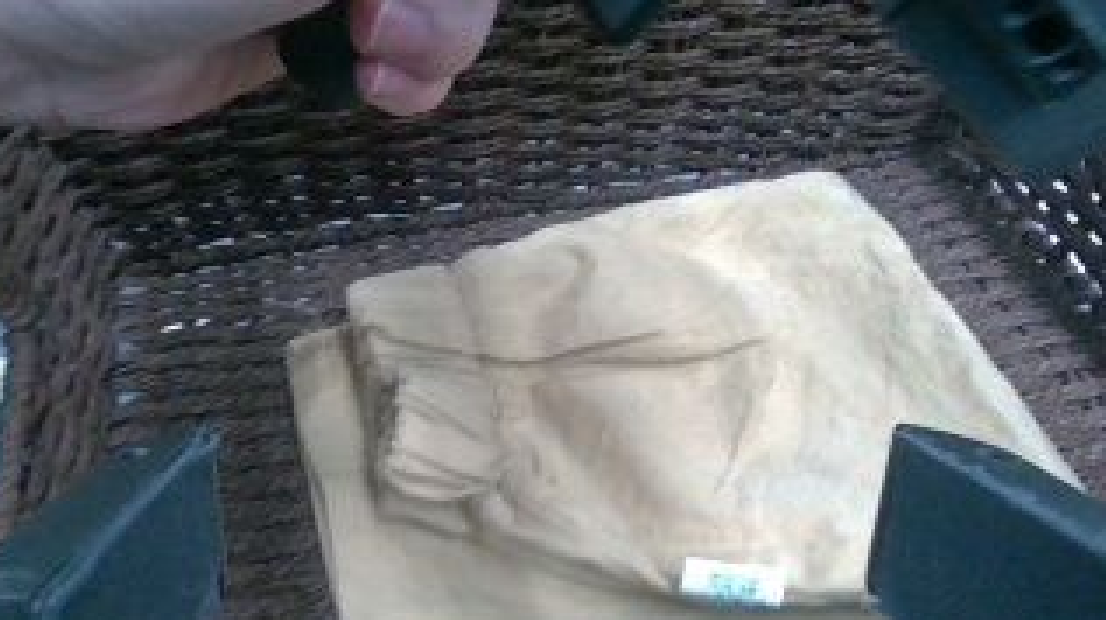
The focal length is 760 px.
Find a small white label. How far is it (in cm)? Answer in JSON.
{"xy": [715, 583], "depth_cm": 19.5}
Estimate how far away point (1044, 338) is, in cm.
27.8
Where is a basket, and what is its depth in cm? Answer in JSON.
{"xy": [162, 250], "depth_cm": 31.4}
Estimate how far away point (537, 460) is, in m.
0.236
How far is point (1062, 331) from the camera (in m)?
0.280
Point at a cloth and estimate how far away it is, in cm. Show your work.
Pixel: (603, 401)
Endpoints: (317, 507), (997, 373)
Span in the image = sqrt((997 - 317)^2 + (507 - 373)^2) = 693 px
True span: about 22.1 cm
Distance from the camera = focal length * true span / span in the image = 760 * 22.1 / 693 = 24.2 cm
